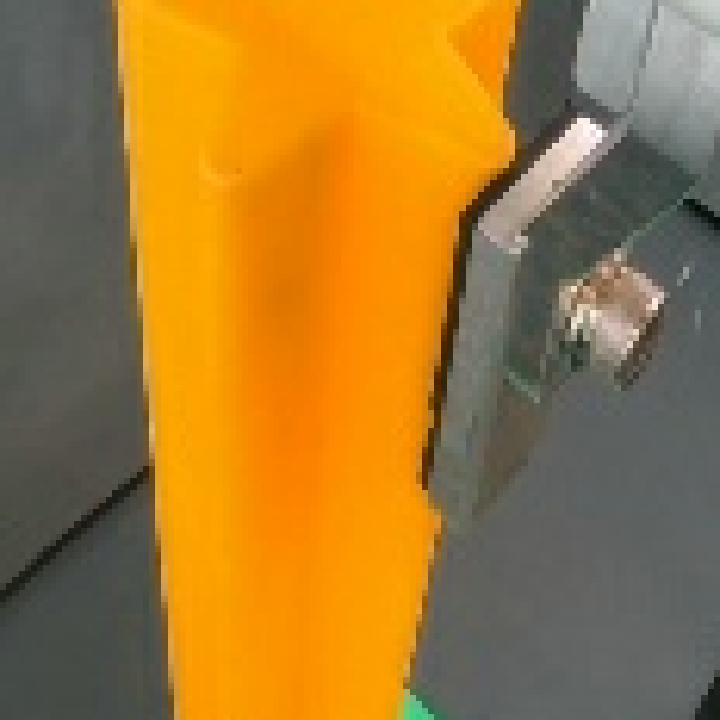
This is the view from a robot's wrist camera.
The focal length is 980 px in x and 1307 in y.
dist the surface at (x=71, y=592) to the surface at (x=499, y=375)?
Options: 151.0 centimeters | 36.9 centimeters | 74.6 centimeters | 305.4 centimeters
36.9 centimeters
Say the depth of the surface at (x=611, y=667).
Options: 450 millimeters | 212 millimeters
450 millimeters
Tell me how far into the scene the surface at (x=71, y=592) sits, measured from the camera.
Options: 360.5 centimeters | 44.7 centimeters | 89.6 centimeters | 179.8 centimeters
44.7 centimeters
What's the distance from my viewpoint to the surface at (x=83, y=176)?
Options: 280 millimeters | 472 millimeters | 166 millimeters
472 millimeters
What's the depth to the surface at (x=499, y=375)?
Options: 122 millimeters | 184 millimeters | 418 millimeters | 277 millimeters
122 millimeters
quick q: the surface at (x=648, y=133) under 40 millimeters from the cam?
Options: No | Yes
No
